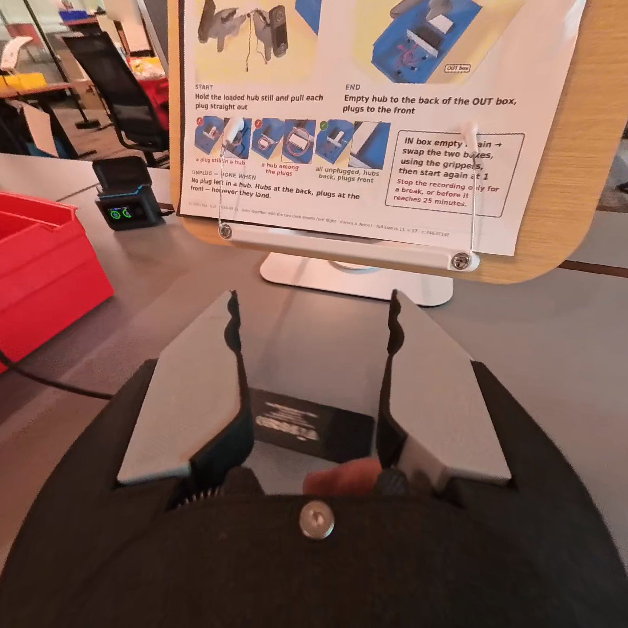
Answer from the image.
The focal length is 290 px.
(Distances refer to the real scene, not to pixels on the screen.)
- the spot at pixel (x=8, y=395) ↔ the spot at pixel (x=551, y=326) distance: 497mm
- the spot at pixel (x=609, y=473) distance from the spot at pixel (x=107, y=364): 397mm
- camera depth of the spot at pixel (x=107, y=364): 275mm
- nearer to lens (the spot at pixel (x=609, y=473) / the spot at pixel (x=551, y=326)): the spot at pixel (x=609, y=473)
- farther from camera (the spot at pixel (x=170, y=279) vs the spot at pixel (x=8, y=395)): the spot at pixel (x=170, y=279)
